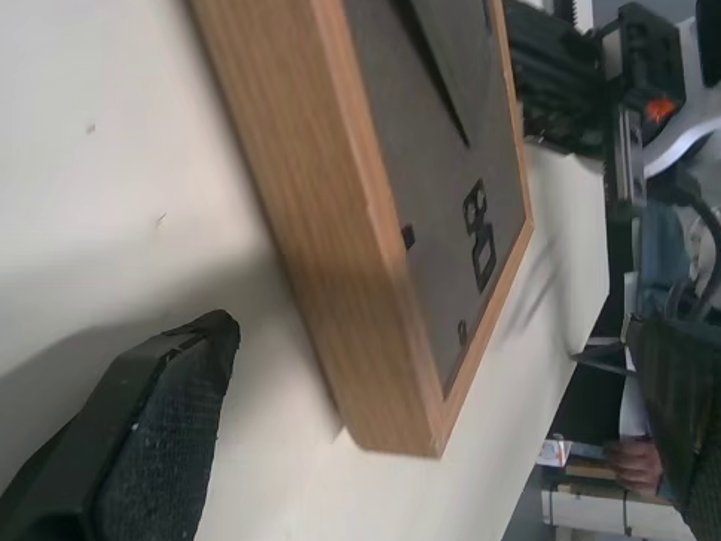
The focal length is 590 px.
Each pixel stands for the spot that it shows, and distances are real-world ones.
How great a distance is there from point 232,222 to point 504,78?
10.4cm

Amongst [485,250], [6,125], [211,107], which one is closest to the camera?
[6,125]

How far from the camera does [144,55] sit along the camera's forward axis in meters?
0.09

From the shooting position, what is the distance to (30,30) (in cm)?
7.5

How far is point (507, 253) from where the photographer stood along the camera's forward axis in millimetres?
173

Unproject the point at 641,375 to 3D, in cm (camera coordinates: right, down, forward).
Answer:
(4.7, 1.7, 9.5)

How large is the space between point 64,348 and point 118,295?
0.01 metres

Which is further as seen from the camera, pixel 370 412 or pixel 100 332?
pixel 370 412

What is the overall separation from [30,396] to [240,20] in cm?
6.0

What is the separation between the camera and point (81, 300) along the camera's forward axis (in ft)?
0.27

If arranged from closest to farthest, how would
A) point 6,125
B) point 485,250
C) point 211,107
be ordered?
point 6,125, point 211,107, point 485,250

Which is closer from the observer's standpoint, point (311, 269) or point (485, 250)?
point (311, 269)

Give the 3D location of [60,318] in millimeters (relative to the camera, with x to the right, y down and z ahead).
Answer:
(-41, 7, 81)

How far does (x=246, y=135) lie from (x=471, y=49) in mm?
71

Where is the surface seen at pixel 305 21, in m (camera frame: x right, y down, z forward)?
(-0.008, -0.036, 0.084)

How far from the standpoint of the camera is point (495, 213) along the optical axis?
162 millimetres

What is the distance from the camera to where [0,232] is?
74 mm

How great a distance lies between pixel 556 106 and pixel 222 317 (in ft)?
0.53

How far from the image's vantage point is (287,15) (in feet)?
0.28

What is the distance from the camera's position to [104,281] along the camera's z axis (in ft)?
0.28

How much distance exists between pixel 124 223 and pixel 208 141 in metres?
0.02

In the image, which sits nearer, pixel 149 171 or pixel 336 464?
pixel 149 171

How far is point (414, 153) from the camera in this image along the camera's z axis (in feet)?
0.36
